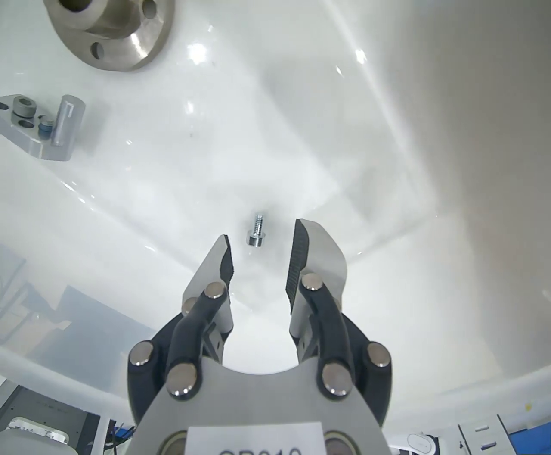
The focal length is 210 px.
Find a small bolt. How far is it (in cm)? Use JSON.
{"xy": [257, 235], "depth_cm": 15.3}
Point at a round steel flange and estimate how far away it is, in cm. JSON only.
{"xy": [112, 30], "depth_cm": 8.7}
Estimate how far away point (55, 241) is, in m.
0.17
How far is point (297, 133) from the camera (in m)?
0.12
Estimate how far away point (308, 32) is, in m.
0.09
